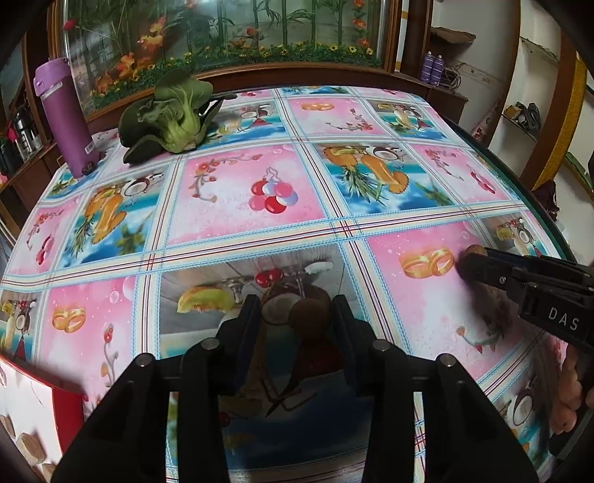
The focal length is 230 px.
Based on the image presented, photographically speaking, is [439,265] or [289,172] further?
[289,172]

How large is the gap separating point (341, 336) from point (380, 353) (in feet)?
0.071

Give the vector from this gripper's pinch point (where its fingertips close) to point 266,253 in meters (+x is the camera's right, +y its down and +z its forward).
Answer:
(-0.018, -0.030, 0.015)

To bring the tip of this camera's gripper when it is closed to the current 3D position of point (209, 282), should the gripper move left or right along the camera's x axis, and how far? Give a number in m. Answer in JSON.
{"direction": "left", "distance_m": 0.052}

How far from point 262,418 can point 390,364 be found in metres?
0.068

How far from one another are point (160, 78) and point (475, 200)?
1.201 feet

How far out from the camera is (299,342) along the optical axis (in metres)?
0.111

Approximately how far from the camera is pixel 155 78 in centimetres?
69.6

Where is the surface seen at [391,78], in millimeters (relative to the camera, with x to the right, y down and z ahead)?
(527, -901, 911)

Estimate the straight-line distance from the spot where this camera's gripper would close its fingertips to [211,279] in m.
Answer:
0.052

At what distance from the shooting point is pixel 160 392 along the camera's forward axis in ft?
0.188

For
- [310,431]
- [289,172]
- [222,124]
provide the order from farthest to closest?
[222,124], [289,172], [310,431]

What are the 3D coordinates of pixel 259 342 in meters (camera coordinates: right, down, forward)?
(-0.018, 0.051, 0.111)

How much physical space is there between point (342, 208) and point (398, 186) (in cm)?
7.0

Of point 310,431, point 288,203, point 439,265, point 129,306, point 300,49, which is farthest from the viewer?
point 300,49

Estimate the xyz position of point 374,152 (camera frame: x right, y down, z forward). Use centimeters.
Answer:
(9.1, -10.5, 23.4)

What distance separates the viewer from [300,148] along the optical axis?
23.0 cm

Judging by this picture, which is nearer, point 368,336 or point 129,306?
point 368,336

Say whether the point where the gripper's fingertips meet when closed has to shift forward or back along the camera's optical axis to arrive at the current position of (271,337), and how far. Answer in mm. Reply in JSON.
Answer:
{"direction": "back", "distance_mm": 18}

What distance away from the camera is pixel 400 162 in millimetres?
225

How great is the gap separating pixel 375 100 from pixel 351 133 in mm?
156

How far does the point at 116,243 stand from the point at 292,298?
15.3 centimetres

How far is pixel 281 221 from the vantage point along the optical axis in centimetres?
16.3

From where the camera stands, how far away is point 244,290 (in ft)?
0.422

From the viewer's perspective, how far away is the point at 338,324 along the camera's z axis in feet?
0.316

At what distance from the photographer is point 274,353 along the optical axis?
0.108 m

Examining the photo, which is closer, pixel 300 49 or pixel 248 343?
pixel 248 343
